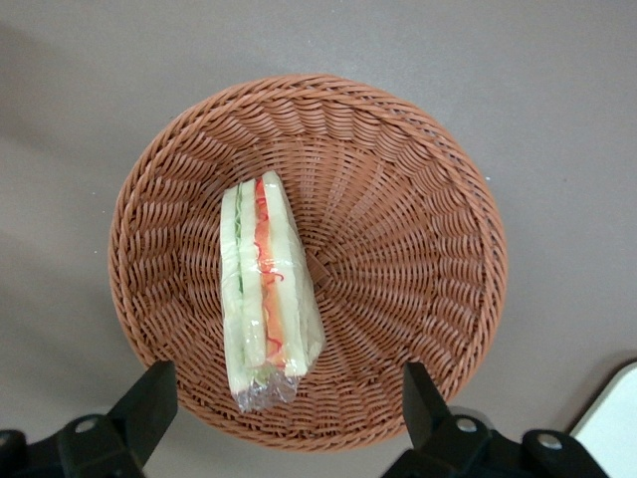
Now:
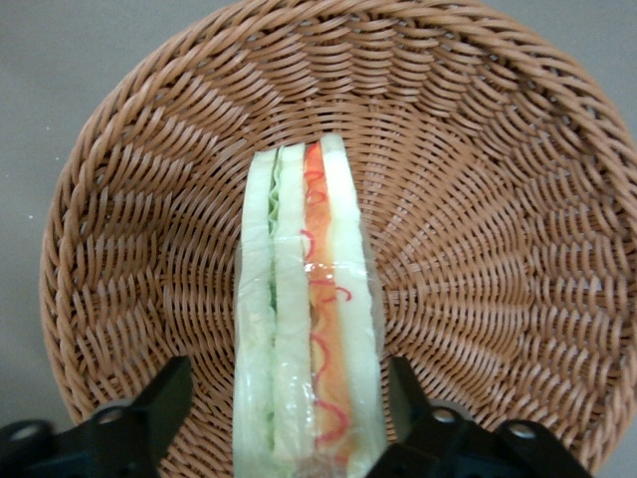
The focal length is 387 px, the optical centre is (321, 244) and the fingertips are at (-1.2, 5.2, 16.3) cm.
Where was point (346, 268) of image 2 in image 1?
[280, 262]
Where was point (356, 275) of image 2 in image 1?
[286, 265]
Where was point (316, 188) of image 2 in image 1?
[262, 211]
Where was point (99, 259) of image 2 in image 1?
[143, 274]
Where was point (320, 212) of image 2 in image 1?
[263, 229]
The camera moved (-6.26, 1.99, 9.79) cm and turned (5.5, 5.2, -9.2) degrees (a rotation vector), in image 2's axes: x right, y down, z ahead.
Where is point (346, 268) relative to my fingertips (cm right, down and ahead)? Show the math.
In image 1: (280, 262)
Lens distortion: small
Corrected for the turn = (280, 262) rotated by (-5.5, -5.2, 9.2) degrees = (238, 290)
Shift in x = 238 - 346 = -108 px
Pixels from centre = 238 - 321 = -83 px
Depth = (focal length × move right - pixels from centre × move ahead) / shift = (387 × (-6.26) - (-83) × 9.79) / (-108) = (-2422.62 - (-812.57)) / (-108) = -1610.05 / (-108) = 14.9 cm
Right of the camera = (x - centre x) × depth / focal length = (346 - 321) × 14.9 / 387 = 1.0 cm
Down from the camera = (y - centre y) × depth / focal length = (268 - 244) × 14.9 / 387 = 0.9 cm
Offset = (right, down, depth) - fingertips = (1.0, 0.9, 14.9) - (-1.2, 5.2, 16.3) = (2.2, -4.3, -1.4) cm
Between the fingers? no
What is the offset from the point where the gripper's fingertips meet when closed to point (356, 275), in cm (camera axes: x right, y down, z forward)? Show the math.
In image 1: (286, 265)
Lens distortion: small
Corrected for the turn = (286, 265) rotated by (-5.5, -5.2, 9.2) degrees = (244, 294)
Shift in x = 244 - 356 = -112 px
Pixels from centre = 244 - 321 = -77 px
Depth = (focal length × move right - pixels from centre × move ahead) / shift = (387 × (-6.26) - (-77) × 9.79) / (-112) = (-2422.62 - (-753.83)) / (-112) = -1668.79 / (-112) = 14.9 cm
Right of the camera = (x - centre x) × depth / focal length = (356 - 321) × 14.9 / 387 = 1.3 cm
Down from the camera = (y - centre y) × depth / focal length = (275 - 244) × 14.9 / 387 = 1.2 cm
Offset = (right, down, depth) - fingertips = (1.3, 1.2, 14.9) - (-1.2, 5.2, 16.3) = (2.5, -4.0, -1.4) cm
Between the fingers? no
